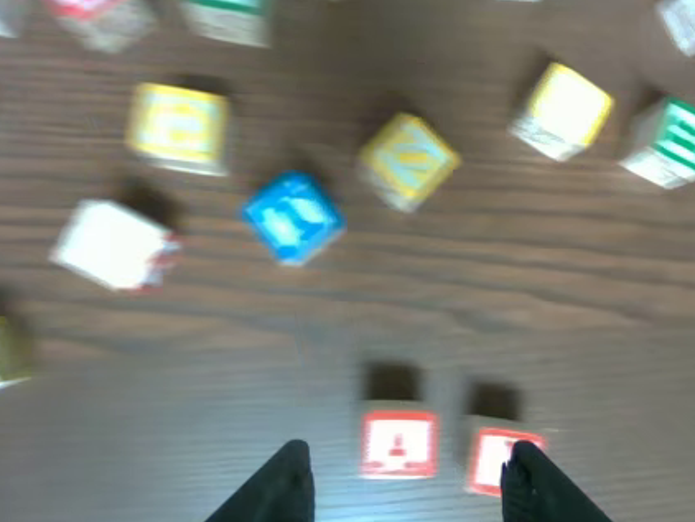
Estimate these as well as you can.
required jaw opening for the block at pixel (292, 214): 3.3 centimetres
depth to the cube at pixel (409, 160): 24.3 centimetres
